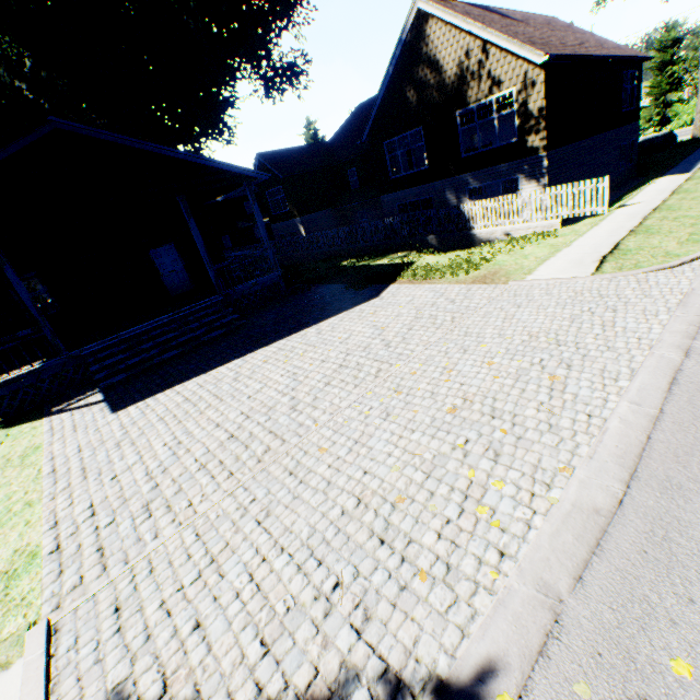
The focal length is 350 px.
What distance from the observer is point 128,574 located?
3.82m

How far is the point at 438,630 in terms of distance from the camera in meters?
2.58

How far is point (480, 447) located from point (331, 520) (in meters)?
1.86

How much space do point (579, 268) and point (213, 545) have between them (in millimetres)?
9256

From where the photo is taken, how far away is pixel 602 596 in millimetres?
2516

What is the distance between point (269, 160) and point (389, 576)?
108 feet

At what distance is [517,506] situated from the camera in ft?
10.8

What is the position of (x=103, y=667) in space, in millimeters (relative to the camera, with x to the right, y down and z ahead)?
(-2074, 2672, 2943)

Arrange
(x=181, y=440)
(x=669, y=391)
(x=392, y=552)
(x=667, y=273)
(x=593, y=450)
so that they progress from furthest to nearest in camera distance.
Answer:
(x=667, y=273) > (x=181, y=440) > (x=669, y=391) > (x=593, y=450) > (x=392, y=552)

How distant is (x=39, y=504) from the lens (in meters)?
5.53

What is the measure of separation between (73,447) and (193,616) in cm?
566

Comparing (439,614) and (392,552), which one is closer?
(439,614)

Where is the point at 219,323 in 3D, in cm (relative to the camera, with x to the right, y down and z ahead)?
(-441, -90, 1180)

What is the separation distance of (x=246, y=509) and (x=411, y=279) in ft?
30.9

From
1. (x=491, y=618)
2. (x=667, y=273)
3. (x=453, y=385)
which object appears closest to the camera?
(x=491, y=618)

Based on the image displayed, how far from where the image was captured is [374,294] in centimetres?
1134

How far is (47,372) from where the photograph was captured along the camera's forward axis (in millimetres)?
9984

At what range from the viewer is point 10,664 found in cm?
316

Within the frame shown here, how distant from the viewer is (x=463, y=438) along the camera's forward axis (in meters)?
4.25

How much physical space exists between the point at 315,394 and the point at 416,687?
4.43 m

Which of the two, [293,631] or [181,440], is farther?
[181,440]

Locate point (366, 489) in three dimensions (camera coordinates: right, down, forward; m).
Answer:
(0.19, 1.57, 3.93)

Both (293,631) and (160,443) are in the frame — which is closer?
(293,631)
